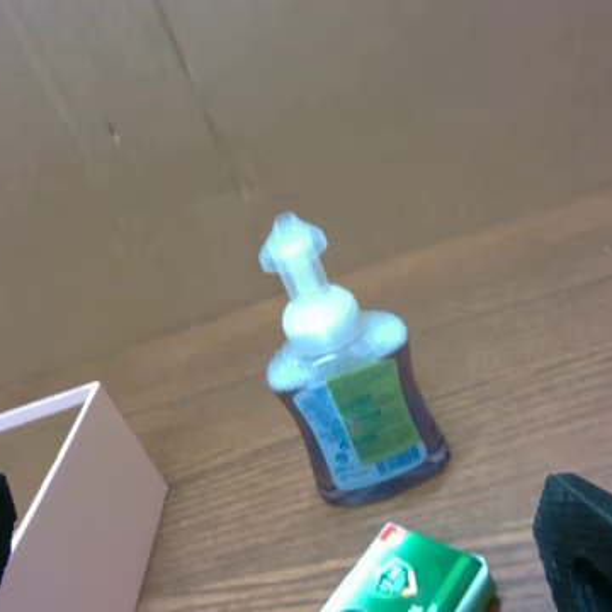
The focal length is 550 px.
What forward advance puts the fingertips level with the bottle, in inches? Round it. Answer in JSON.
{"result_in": 7}
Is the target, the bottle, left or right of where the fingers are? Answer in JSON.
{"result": "right"}
